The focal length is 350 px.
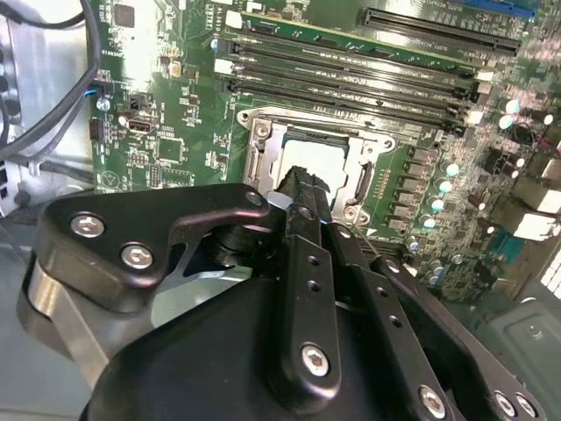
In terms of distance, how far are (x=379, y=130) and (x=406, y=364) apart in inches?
6.94

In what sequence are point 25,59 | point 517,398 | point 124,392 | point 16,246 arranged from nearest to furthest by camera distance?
point 124,392, point 517,398, point 25,59, point 16,246

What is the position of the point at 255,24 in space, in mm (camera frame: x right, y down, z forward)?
(-12, -95, 177)

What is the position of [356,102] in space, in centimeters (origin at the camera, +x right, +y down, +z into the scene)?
(4.7, -6.5, 21.3)

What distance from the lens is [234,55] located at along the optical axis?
196 mm

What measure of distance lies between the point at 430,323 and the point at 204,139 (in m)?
0.17

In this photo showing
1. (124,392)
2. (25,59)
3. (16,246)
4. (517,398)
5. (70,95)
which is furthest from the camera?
(16,246)

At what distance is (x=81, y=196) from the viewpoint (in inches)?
2.96

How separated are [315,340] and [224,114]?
0.584ft

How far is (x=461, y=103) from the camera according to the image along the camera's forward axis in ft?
0.69

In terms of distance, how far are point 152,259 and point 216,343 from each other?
21 mm

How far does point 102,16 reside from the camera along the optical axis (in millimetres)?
193

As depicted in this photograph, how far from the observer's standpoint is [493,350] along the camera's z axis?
223 mm

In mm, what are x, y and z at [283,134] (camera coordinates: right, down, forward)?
(3, -46, 218)

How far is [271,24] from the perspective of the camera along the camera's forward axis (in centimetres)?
17.2

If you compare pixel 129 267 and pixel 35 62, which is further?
pixel 35 62

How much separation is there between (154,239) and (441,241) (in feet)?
0.78

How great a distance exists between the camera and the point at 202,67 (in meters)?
0.21

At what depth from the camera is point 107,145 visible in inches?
8.92

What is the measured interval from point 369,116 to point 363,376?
177 mm

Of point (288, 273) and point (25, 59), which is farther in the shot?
point (25, 59)

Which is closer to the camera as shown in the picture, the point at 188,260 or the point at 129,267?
the point at 129,267

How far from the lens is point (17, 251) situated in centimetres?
24.7
